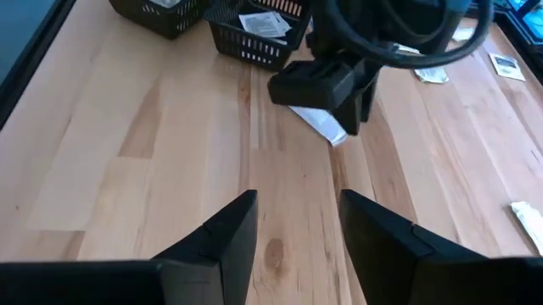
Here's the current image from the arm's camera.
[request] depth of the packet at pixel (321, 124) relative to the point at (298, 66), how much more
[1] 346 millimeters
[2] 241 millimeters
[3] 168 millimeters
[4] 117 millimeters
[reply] 4
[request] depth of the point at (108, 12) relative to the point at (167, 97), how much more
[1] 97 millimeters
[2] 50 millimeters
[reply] 2
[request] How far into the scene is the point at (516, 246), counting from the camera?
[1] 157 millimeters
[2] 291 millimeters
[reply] 2
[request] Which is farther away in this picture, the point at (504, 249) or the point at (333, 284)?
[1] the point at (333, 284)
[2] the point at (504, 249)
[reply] 2
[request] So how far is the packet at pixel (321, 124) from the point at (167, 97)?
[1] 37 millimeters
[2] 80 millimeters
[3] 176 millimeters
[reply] 3
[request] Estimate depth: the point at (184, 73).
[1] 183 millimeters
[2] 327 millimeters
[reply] 2
